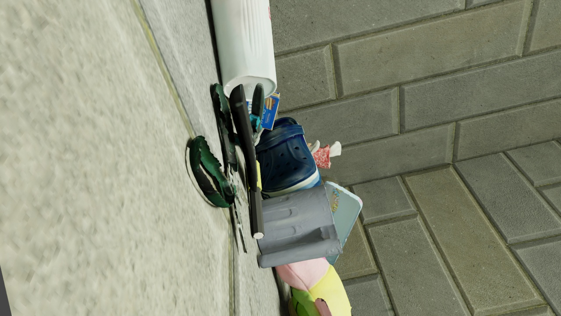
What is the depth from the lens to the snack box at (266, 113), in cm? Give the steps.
Edge pixels: (272, 93), (271, 129)
Actual size across the view ≈ 6.3 cm
Apparent size = √((272 − 271)² + (129 − 93)²) = 36 px
Focal length ≈ 400 px
Distance from the camera = focal length × actual size / apparent size = 400 × 6.3 / 36 = 70.0 cm
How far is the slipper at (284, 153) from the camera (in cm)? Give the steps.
Edge pixels: (276, 119), (294, 191)
Actual size across the view ≈ 12.9 cm
Apparent size = √((294 − 276)² + (191 − 119)²) = 74 px
Distance from the camera = focal length × actual size / apparent size = 400 × 12.9 / 74 = 69.7 cm
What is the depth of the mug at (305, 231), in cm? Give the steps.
Edge pixels: (257, 240), (334, 220)
Actual size across the view ≈ 10.7 cm
Apparent size = √((334 − 257)² + (240 − 220)²) = 80 px
Distance from the camera = focal length × actual size / apparent size = 400 × 10.7 / 80 = 53.5 cm
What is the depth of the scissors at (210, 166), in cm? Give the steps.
Edge pixels: (215, 83), (246, 252)
Actual size across the view ≈ 16.5 cm
Apparent size = √((246 − 215)² + (252 − 83)²) = 172 px
Distance from the camera = focal length × actual size / apparent size = 400 × 16.5 / 172 = 38.4 cm
